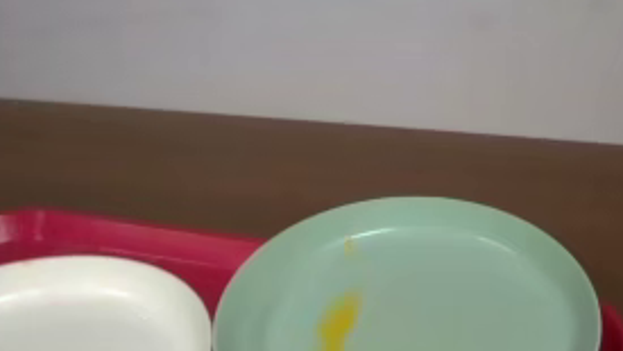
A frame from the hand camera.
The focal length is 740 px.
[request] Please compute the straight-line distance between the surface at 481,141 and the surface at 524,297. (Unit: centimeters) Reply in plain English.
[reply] 24.4 centimeters or so.
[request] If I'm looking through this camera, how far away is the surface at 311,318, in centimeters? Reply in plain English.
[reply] Estimated at 38.6 centimeters.
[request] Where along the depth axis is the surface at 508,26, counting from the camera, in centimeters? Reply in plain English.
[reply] About 57.7 centimeters.
